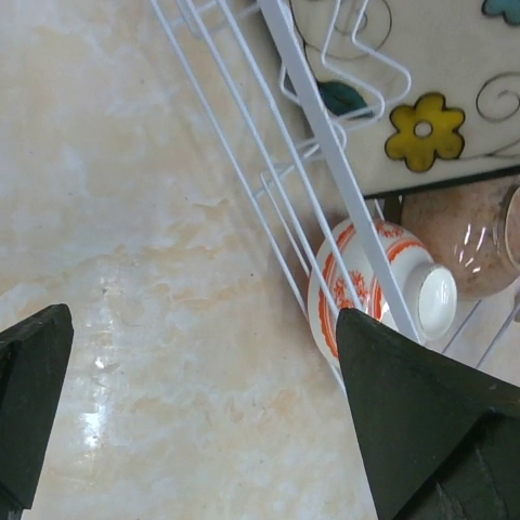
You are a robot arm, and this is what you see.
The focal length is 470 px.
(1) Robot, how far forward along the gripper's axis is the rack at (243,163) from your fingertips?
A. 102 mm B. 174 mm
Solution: B. 174 mm
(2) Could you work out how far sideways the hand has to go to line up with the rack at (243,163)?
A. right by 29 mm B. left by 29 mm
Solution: A. right by 29 mm
